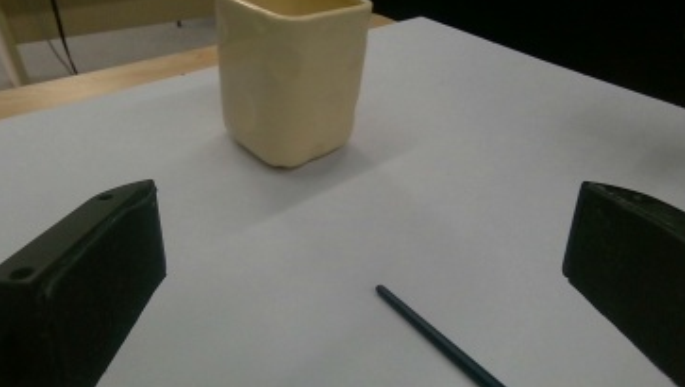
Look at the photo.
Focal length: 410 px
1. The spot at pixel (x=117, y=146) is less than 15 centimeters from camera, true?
no
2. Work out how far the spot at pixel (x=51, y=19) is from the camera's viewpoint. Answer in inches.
48.3 inches
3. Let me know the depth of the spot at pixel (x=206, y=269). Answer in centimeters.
22.6 centimeters
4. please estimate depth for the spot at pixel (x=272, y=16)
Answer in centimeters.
22.8 centimeters
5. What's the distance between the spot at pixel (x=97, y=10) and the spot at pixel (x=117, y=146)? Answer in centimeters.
132.8 centimeters
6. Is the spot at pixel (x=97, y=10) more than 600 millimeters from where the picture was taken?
yes
